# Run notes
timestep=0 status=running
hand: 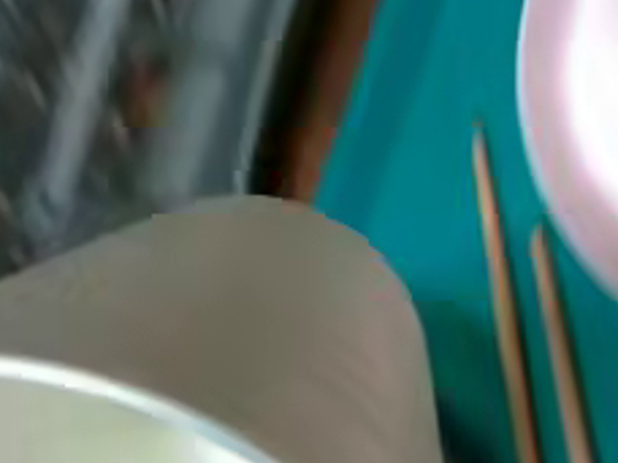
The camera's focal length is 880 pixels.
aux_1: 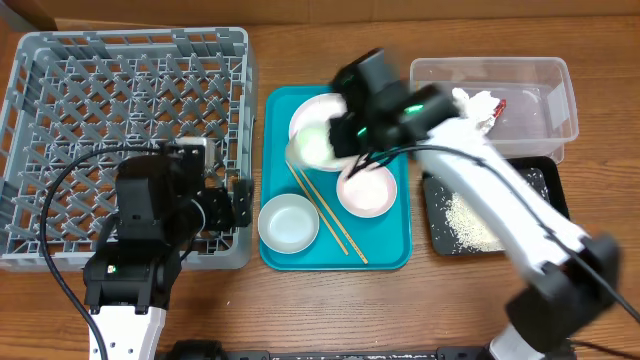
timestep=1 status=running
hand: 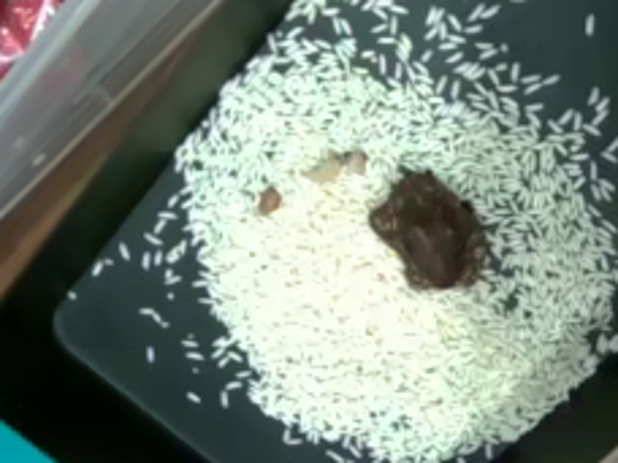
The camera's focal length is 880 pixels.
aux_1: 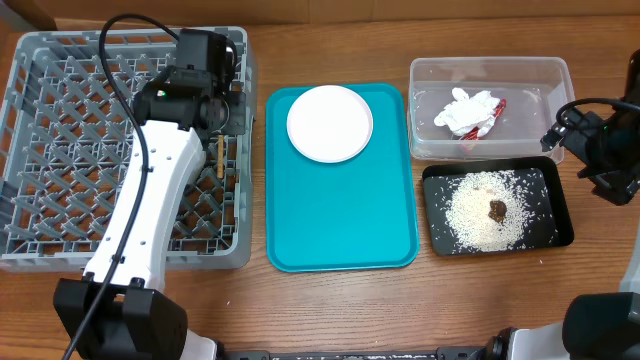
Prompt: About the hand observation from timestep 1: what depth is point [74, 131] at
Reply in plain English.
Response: It's roughly 0.333 m from the lens.

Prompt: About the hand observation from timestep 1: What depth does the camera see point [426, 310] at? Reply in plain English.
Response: Estimated at 0.322 m.

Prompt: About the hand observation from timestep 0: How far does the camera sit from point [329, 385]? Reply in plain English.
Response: Around 0.085 m.

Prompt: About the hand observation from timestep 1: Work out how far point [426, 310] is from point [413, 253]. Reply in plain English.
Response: Approximately 0.027 m.

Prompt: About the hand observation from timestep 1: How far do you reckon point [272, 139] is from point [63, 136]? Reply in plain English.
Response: Around 0.076 m.

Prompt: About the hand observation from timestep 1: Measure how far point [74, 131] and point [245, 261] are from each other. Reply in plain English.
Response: About 0.076 m, straight-line.

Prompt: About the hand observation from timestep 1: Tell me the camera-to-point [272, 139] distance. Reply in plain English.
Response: Its depth is about 0.317 m.

